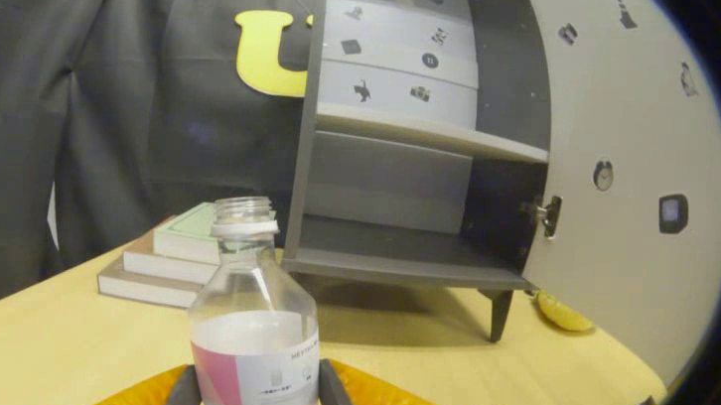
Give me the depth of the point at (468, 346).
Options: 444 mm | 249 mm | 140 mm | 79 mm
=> 444 mm
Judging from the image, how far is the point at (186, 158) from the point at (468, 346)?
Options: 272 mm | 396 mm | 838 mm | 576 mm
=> 838 mm
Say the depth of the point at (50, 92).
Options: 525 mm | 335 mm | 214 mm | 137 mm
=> 525 mm
